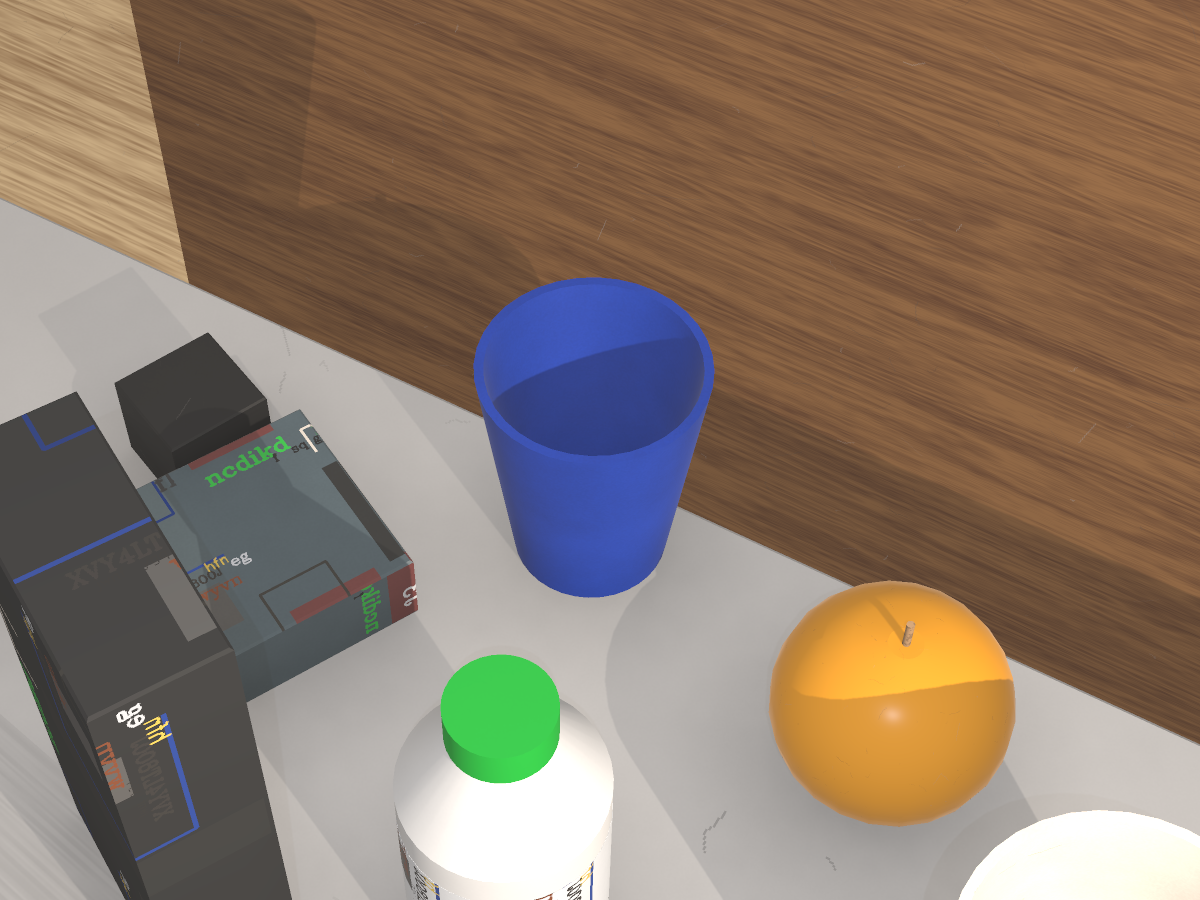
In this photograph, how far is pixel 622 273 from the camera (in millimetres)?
1048

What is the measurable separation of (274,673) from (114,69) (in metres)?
1.368

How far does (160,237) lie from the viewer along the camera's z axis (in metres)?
1.805

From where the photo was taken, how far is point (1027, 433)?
0.981 meters

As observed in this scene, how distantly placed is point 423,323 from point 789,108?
12.91 inches

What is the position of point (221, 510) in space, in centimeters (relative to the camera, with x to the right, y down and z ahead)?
(-12.3, 2.0, 68.5)

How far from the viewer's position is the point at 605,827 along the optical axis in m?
0.558

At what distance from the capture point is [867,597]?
0.629 m

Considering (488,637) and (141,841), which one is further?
(488,637)

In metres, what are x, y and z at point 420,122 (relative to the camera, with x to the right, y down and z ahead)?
(-0.089, -0.162, 1.043)

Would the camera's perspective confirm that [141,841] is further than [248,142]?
No

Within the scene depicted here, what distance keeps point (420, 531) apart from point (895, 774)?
0.638 ft

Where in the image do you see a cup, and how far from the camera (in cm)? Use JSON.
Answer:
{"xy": [592, 401], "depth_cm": 70.4}

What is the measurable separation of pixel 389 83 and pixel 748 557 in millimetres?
415

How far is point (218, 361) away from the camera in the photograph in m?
0.714

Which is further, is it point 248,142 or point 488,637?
point 248,142

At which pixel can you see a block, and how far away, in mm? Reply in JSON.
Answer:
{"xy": [189, 405], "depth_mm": 702}

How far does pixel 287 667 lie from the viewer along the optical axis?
0.675 metres

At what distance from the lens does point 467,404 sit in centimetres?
120.8
